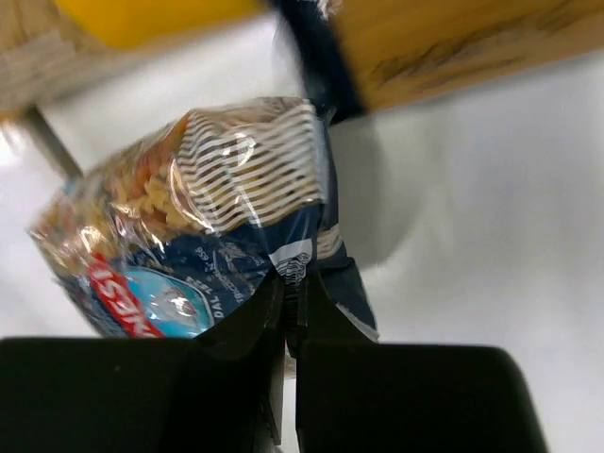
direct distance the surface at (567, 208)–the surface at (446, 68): 3.2 in
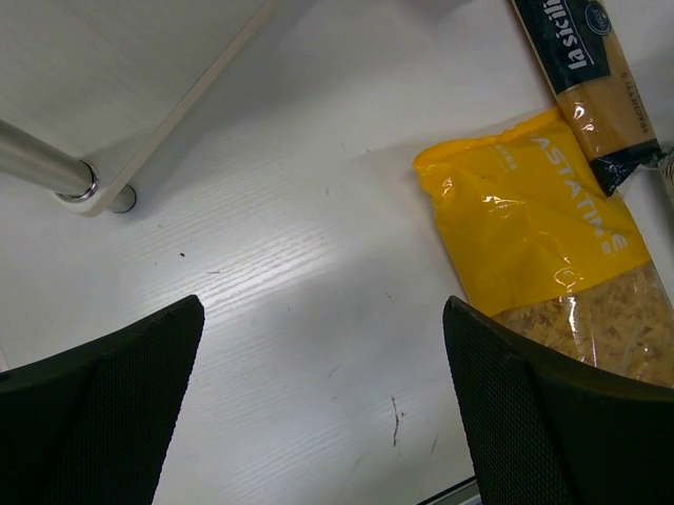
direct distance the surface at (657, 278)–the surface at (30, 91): 19.0 in
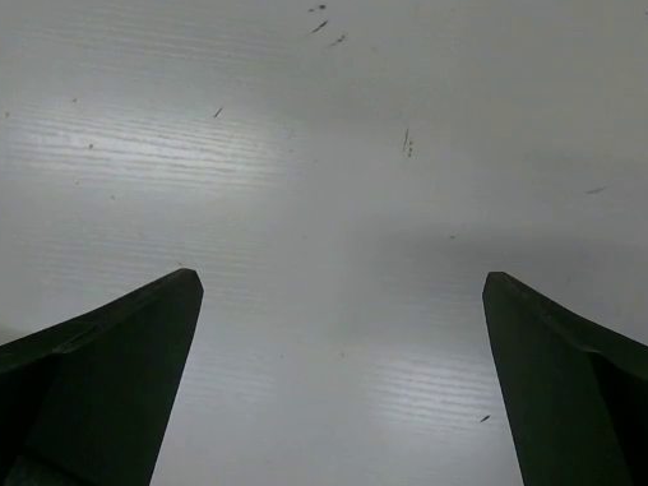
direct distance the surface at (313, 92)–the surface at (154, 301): 8.1 in
